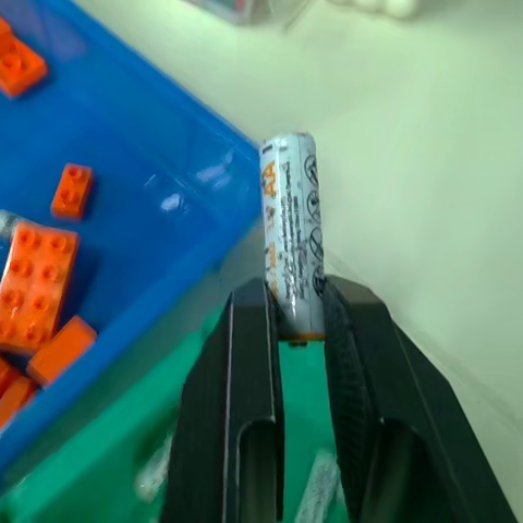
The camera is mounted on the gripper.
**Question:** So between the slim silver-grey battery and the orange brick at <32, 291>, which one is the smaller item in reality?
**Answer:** The slim silver-grey battery.

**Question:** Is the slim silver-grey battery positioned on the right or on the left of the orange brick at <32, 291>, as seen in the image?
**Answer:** Right.

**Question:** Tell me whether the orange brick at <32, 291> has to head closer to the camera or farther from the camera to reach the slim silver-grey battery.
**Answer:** Closer.

